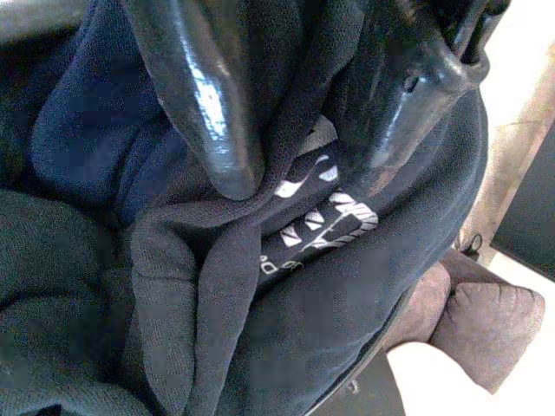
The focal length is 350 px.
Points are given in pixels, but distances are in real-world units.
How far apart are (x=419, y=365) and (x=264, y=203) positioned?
771 mm

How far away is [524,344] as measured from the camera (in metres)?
0.798

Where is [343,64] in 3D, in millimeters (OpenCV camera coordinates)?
(16, -37, 87)

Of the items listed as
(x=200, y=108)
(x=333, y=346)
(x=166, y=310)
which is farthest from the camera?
(x=333, y=346)

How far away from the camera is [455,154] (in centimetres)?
12.4

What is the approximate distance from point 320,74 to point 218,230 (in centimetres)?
5.5

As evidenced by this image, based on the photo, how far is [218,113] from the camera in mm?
61

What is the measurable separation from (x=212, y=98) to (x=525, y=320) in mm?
981

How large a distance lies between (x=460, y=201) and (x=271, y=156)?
8.2 centimetres

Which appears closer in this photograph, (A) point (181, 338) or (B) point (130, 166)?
(A) point (181, 338)

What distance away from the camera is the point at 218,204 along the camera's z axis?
0.330 feet

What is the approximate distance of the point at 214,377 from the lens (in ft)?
0.366

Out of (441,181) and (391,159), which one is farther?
(441,181)

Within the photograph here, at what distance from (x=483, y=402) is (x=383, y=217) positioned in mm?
824

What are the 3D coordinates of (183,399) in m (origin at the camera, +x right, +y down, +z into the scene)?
(-0.030, 0.060, 0.108)

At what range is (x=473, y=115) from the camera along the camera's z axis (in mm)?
117

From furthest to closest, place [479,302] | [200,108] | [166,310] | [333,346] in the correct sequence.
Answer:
1. [479,302]
2. [333,346]
3. [166,310]
4. [200,108]

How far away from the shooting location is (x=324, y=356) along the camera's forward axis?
0.136 meters

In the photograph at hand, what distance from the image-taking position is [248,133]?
6.8 cm

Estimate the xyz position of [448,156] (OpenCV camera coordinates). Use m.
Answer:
(0.061, -0.020, 0.124)

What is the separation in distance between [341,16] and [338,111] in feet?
0.073

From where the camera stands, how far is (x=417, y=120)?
0.213 feet

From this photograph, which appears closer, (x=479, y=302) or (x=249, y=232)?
(x=249, y=232)
